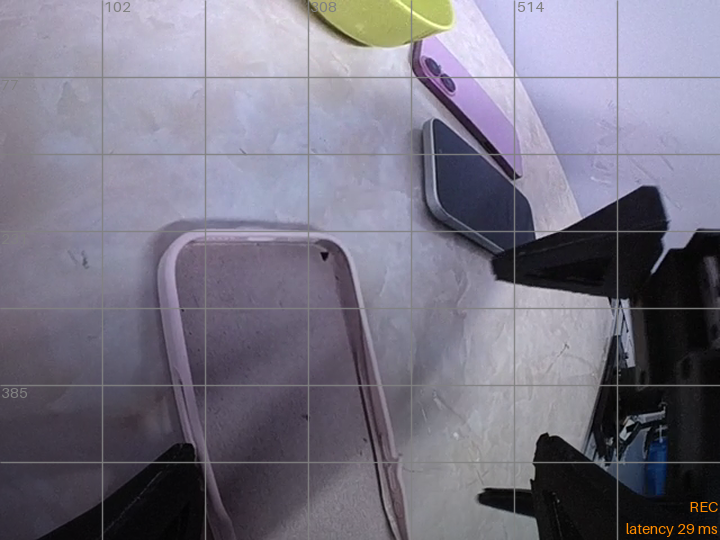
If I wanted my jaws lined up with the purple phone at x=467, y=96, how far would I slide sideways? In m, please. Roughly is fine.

0.09 m right

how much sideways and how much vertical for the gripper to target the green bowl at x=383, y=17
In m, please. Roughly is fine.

0.01 m right, then 0.13 m up

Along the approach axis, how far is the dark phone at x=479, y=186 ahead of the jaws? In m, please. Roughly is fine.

0.19 m

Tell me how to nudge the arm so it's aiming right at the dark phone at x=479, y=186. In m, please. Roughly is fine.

0.08 m right, then 0.03 m up

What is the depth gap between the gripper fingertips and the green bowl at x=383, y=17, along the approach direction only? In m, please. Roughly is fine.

0.15 m

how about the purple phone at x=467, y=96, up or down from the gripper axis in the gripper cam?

Up

